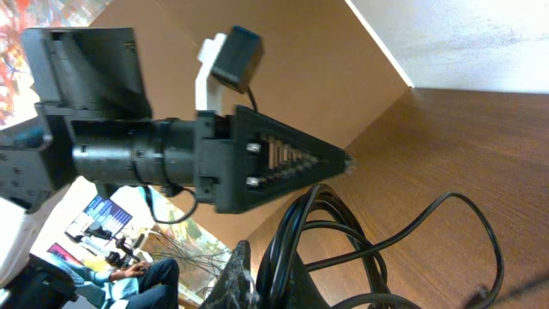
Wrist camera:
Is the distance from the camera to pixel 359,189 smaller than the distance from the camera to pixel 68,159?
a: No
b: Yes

a: No

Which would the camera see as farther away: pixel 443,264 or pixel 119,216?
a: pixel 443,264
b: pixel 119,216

b: pixel 119,216

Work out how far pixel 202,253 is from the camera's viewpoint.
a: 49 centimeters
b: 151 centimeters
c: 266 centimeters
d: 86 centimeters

c: 266 centimeters

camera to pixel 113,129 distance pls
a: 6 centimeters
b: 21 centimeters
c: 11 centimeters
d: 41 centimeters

b: 21 centimeters

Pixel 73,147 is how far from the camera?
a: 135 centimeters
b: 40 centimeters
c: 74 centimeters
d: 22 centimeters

d: 22 centimeters

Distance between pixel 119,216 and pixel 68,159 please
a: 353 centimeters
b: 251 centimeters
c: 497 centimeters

b: 251 centimeters

